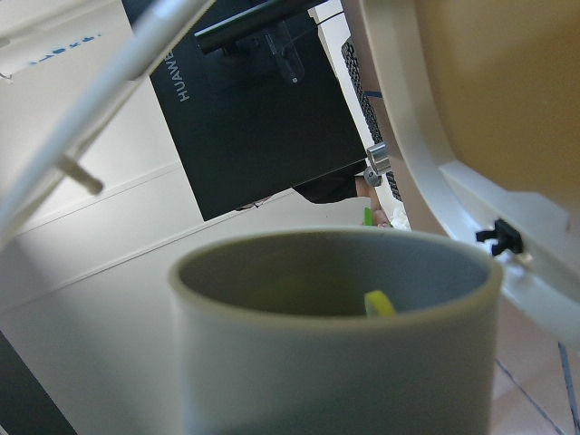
Need depth of point (246,161) from the camera. (Unit: centimeters) 75.6cm
Tell me the distance between point (246,161) and point (482,183). (Unit: centimeters) 63.5cm
Now determine: point (454,282) or point (448,206), which is farther from the camera? point (448,206)
What's the straight distance from point (151,223) over to point (373,44) (centimeters)? 270.2cm
